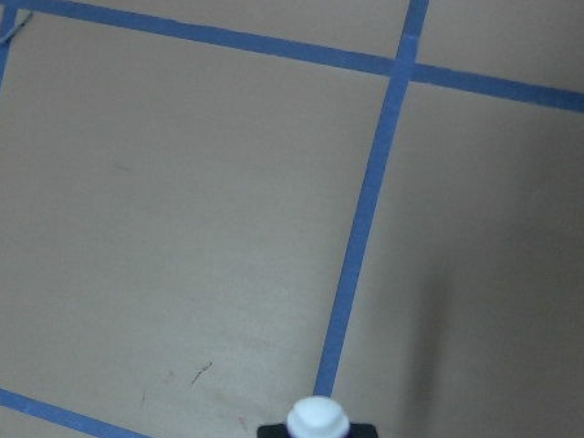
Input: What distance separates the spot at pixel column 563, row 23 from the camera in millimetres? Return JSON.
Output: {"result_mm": 322}
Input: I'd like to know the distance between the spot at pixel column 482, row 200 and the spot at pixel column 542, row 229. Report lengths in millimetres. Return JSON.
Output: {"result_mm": 33}
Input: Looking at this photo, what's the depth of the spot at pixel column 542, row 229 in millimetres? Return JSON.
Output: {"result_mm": 317}
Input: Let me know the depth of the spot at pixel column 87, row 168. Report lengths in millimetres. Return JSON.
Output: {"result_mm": 358}
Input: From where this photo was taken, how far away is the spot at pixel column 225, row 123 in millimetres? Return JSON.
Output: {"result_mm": 347}
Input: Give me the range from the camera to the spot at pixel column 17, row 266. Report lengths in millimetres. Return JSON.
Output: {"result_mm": 362}
